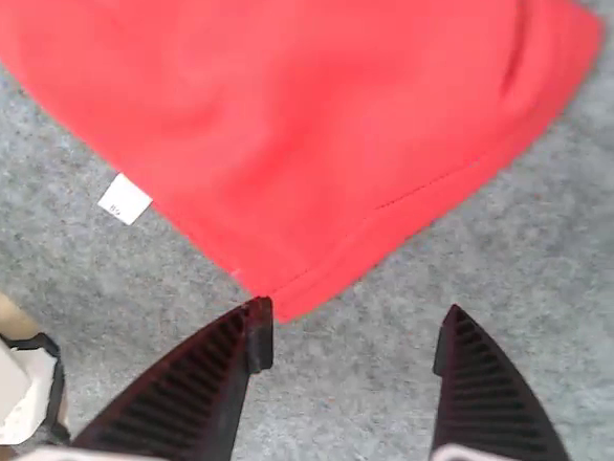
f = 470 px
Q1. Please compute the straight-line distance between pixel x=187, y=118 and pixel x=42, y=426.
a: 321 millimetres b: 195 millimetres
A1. b

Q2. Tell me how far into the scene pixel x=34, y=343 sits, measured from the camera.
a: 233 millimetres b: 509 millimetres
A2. a

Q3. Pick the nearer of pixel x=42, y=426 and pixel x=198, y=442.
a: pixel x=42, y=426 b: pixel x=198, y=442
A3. b

